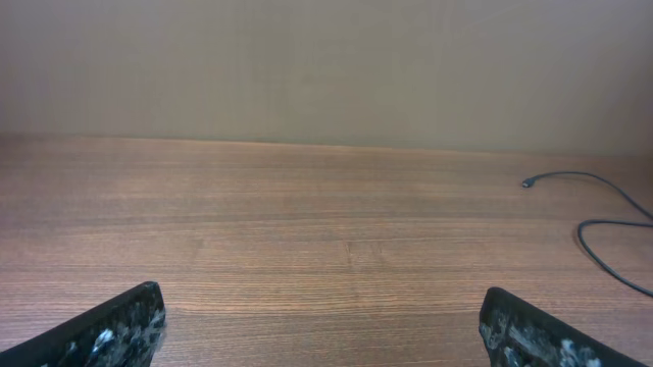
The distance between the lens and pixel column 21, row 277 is 303 millimetres.
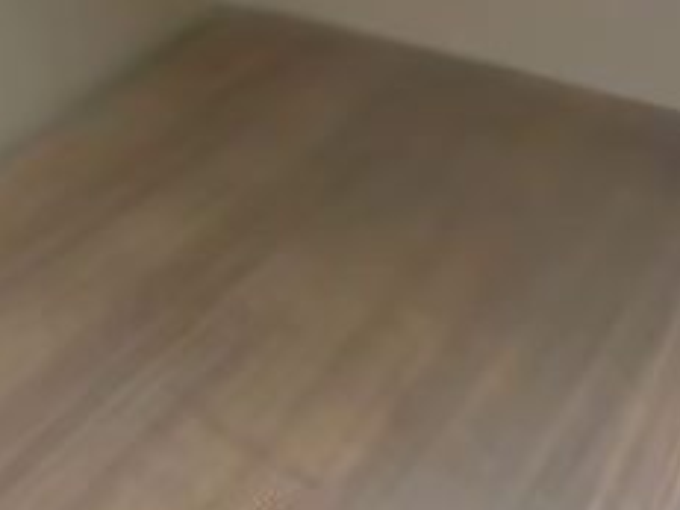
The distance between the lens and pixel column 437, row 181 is 738 millimetres.
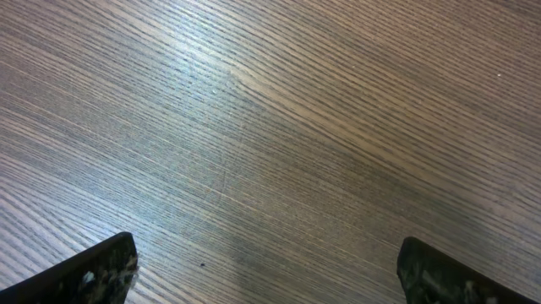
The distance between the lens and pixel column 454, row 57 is 146 millimetres.
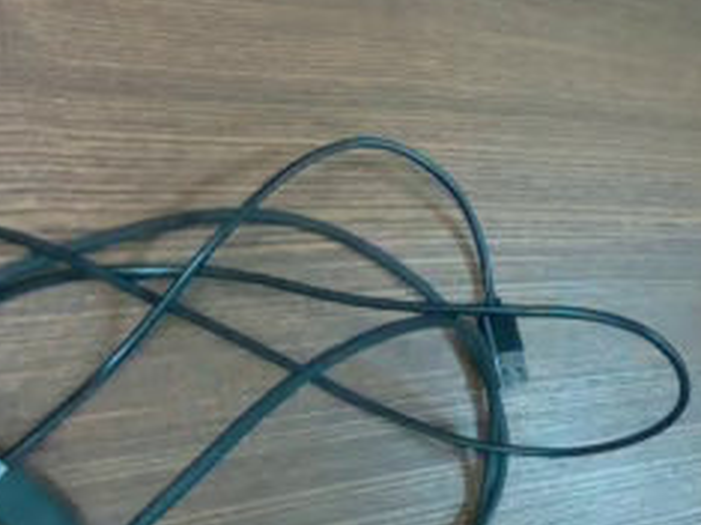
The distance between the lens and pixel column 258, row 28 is 353 millimetres.
